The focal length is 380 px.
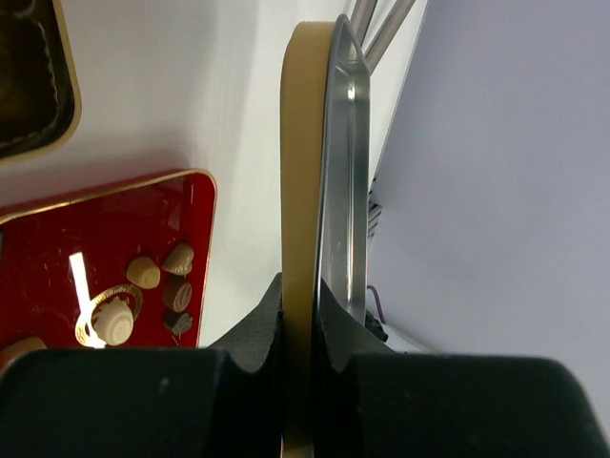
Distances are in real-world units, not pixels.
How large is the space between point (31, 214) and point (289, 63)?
0.192 meters

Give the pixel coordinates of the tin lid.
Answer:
(338,172)

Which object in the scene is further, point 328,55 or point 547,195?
point 547,195

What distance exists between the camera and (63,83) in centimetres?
14.0

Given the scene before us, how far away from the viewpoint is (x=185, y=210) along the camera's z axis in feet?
1.000

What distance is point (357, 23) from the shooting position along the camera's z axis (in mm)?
382

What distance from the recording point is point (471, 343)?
843 mm

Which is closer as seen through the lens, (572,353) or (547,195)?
(547,195)

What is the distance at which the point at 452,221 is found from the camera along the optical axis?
0.752 m

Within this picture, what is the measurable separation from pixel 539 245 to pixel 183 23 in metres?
0.689

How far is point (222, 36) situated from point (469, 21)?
50.8cm

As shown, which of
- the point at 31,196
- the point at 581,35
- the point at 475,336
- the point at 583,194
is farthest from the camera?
the point at 475,336

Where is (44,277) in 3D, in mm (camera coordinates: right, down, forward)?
(-160, 28, 226)

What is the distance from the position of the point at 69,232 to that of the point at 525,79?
655 millimetres

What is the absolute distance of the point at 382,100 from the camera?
1.816ft

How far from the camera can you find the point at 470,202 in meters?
0.716

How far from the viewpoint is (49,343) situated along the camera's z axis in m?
0.251

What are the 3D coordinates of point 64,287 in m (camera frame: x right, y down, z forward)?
(-0.157, 0.037, 0.241)
